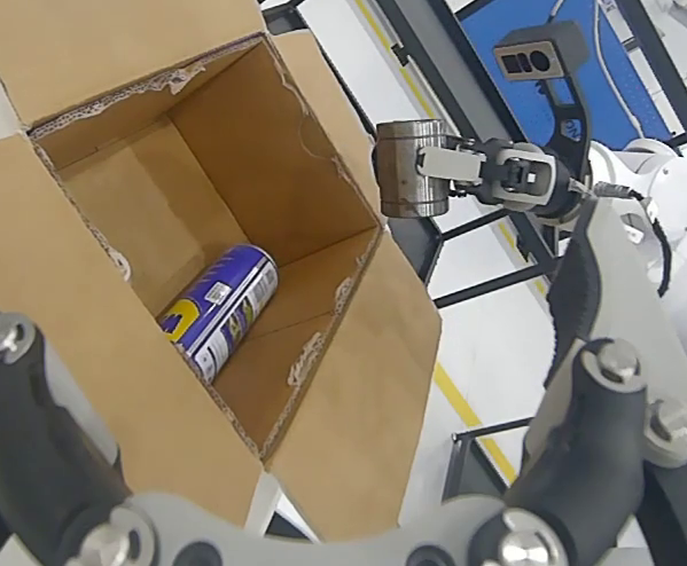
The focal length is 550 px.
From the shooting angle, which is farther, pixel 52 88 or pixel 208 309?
pixel 208 309

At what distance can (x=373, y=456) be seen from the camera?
16.45 inches

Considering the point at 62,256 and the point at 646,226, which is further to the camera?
the point at 646,226

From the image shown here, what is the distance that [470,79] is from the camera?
3.853 ft

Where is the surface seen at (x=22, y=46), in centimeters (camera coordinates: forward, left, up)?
(26.0, 16.8, 12.1)

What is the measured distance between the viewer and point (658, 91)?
111.53 inches

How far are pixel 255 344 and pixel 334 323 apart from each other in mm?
83

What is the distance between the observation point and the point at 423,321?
56.1 centimetres

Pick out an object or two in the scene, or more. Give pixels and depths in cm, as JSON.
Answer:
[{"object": "sleeve", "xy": [408, 166], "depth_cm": 45.0}]

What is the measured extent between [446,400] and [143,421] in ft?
6.730

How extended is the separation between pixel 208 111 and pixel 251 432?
13.57 inches

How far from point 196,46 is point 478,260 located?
2659mm

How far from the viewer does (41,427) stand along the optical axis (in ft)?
0.257

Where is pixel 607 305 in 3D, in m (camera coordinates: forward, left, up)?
(0.099, -0.046, -0.004)

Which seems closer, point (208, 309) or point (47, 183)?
point (47, 183)

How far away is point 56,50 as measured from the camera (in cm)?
27.8

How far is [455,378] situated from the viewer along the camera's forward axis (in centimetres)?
235.6

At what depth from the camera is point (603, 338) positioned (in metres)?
0.093
